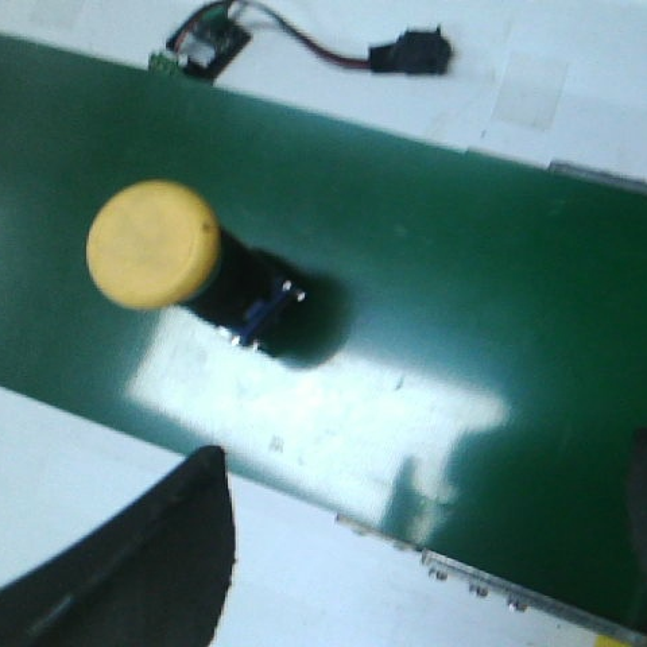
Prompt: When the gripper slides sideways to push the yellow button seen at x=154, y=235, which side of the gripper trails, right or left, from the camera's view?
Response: right

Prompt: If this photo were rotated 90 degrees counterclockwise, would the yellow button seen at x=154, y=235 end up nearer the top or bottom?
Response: bottom

